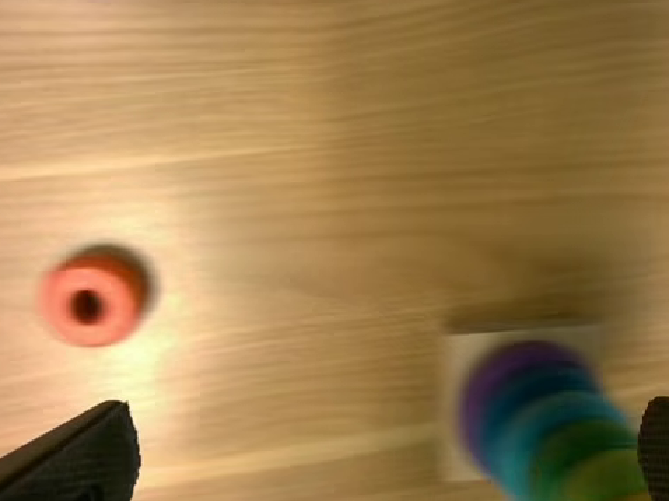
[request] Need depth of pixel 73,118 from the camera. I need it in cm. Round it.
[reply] about 25 centimetres
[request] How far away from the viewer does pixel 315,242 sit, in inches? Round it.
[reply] about 11 inches
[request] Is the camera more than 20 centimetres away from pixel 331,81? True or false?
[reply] true
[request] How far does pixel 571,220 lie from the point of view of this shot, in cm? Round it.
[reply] about 28 centimetres
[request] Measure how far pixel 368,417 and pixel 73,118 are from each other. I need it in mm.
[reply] about 207 millimetres
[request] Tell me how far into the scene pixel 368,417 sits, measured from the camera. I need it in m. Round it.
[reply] about 0.30 metres
